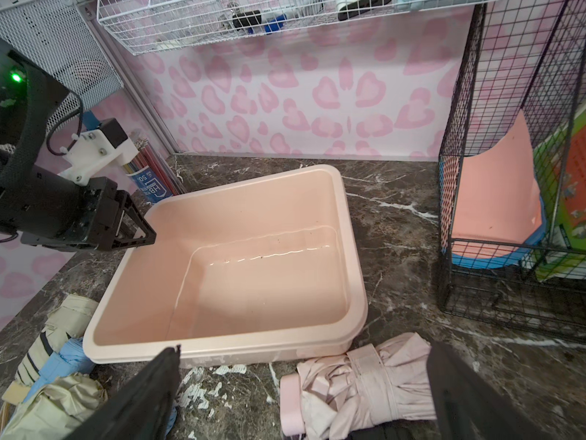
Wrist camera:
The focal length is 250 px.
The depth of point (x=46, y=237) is 8.8 in.
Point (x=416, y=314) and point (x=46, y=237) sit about 16.5 in from each other.
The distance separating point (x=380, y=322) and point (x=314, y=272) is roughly 4.6 in.
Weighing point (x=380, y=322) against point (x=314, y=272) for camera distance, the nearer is point (x=380, y=322).
